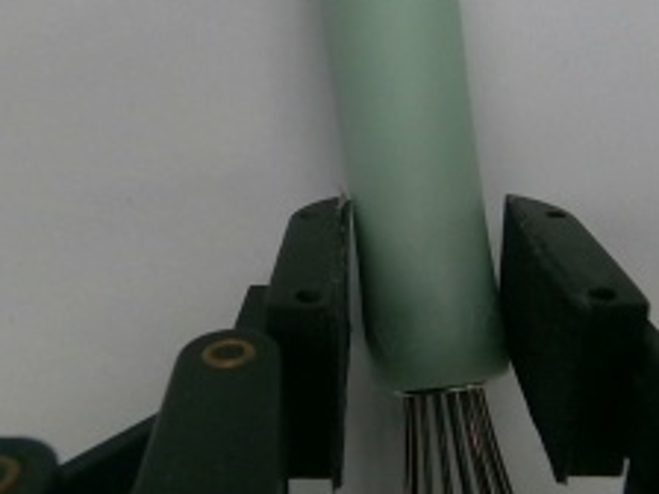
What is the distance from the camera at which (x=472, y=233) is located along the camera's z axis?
0.09 m

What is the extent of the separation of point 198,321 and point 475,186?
5.9 cm

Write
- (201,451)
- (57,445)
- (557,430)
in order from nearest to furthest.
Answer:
(201,451) < (557,430) < (57,445)

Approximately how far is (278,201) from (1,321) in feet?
0.18

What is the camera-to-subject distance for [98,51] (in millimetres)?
125

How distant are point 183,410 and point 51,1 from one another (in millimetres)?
99

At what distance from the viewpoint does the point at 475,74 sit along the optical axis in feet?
0.40

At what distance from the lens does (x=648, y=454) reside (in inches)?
2.73

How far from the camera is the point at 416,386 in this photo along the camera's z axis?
0.291 ft

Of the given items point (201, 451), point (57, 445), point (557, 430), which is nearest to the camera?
point (201, 451)

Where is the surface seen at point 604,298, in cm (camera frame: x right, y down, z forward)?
(3.2, 0.6, 7.2)

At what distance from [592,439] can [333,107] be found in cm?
7.5

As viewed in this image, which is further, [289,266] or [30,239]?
[30,239]

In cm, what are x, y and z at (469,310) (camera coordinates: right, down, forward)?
(1.9, 0.9, 8.8)

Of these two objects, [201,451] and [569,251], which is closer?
[201,451]

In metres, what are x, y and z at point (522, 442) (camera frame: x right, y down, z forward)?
(0.032, 0.032, 0.105)

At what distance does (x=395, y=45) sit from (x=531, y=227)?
32mm

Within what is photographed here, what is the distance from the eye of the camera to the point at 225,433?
61 mm

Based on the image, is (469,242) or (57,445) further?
(57,445)

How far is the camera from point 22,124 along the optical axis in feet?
0.41

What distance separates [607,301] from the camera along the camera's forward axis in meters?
0.07

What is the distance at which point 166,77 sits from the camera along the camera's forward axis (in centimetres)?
12.4

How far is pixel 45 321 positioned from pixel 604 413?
98mm
